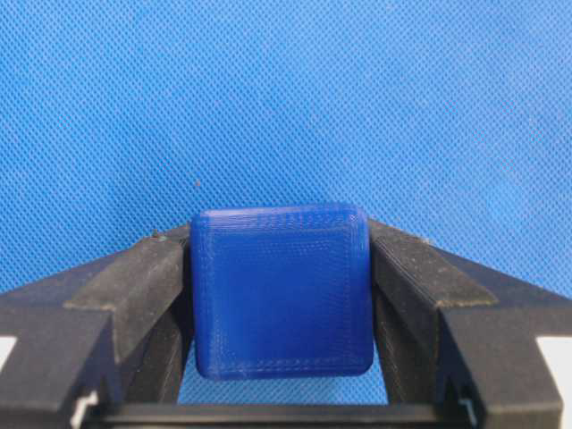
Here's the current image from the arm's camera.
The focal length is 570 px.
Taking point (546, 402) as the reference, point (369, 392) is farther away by 9.7 cm.
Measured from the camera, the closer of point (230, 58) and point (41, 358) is point (41, 358).
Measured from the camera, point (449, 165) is 17.4 cm away.
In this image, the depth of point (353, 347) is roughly 13.3 cm.
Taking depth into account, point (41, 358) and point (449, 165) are 12.9 cm apart.
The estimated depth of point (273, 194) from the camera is 17.4 cm.
